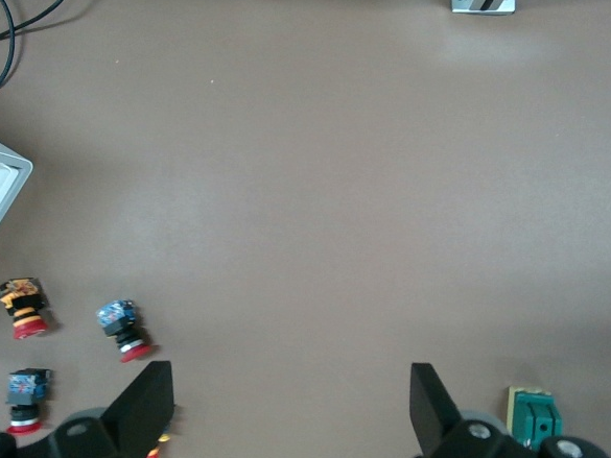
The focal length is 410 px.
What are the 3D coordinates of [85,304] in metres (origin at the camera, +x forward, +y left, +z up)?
(0.558, 0.301, -0.103)

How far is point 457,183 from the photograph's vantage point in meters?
0.523

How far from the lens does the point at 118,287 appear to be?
0.555m

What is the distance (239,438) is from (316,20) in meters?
0.570

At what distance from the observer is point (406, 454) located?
20.15 inches

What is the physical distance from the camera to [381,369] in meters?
0.520

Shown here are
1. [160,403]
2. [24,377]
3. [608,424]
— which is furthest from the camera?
[24,377]

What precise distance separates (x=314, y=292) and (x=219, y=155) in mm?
224

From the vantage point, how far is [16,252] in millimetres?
569

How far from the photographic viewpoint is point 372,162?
53.4 centimetres

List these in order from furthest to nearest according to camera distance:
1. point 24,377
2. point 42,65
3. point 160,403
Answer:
point 42,65
point 24,377
point 160,403

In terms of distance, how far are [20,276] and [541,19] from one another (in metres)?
0.787

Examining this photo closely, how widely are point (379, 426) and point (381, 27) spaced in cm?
52.7

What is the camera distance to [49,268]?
1.851ft

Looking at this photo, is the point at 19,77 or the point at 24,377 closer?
the point at 24,377

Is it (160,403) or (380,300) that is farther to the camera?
(380,300)

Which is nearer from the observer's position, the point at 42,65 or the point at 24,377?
the point at 24,377

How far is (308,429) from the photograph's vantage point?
52.4 cm

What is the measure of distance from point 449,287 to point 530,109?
0.256 m

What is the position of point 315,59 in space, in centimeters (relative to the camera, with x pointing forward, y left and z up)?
(54.6, -1.4, 22.8)

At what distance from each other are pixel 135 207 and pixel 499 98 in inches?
20.03

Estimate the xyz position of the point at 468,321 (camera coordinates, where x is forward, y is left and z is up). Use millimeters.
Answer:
(514, -210, -120)

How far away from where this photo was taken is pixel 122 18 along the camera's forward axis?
0.572 meters
